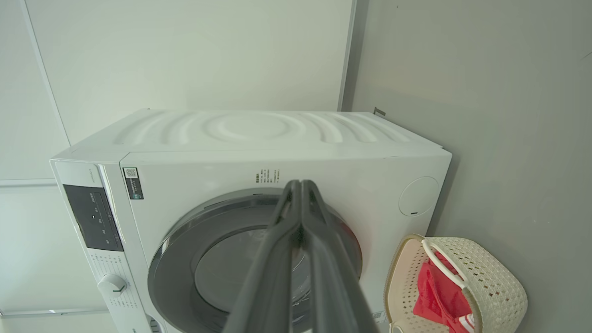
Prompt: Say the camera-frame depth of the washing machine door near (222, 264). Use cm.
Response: 53.8 centimetres

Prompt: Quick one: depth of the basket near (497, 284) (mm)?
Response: 359 millimetres

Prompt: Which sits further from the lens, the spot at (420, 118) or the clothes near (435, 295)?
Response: The spot at (420, 118)

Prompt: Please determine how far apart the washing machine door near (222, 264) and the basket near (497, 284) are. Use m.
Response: 0.511 metres

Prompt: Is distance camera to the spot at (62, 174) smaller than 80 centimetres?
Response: Yes

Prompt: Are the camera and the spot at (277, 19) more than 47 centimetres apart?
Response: Yes

